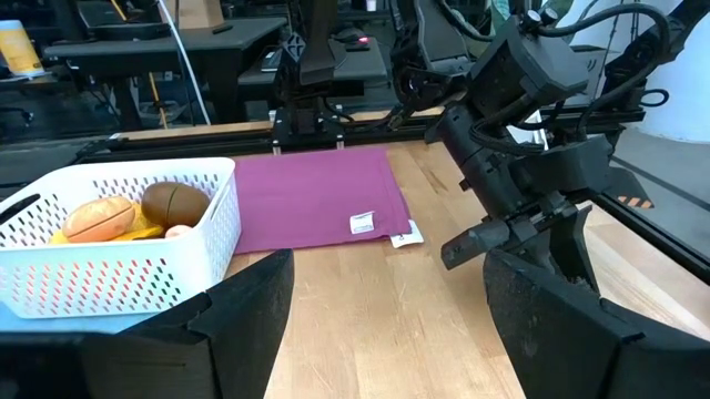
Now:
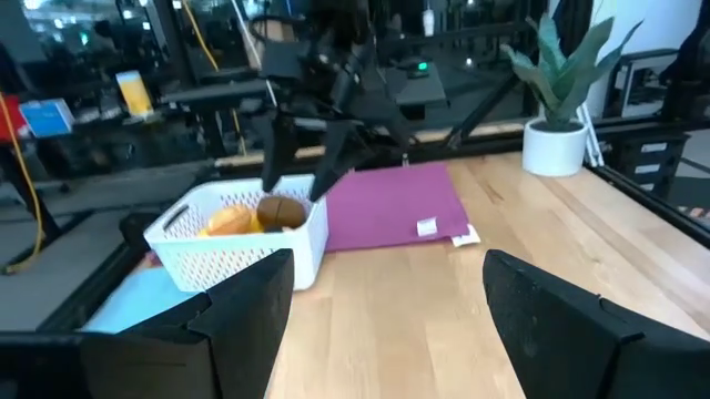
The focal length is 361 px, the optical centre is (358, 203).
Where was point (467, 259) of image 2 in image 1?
[409, 264]
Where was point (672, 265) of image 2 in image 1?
[625, 268]
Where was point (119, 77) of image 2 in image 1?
out of view
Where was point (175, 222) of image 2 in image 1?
[15, 220]
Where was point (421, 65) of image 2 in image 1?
[361, 39]
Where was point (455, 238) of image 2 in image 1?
[394, 238]
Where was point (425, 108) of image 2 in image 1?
[364, 86]
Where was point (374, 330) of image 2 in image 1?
[290, 365]
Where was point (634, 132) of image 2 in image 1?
[575, 120]
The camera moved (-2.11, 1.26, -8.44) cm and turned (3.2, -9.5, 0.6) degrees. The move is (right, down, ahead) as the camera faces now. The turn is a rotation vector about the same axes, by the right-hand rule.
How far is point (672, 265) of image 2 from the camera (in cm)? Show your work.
In image 1: (625, 268)
Lens distortion: small
With the camera's turn undone = (625, 268) rotated by (-3.2, 9.5, -0.6) degrees = (737, 298)
Disparity in x = 737 - 672 = 65 px
Pixels from centre = 737 - 358 = 379 px
Depth = (focal length * move right - pixels from centre * move ahead) / disparity = (361 * (-2.11) - 379 * (-8.44)) / 65 = (-761.71 - (-3198.76)) / 65 = 2437.05 / 65 = 37.5 cm
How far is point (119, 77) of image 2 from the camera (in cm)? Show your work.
In image 1: out of view, so can't triangulate
Estimated depth ≈ 180.2 cm
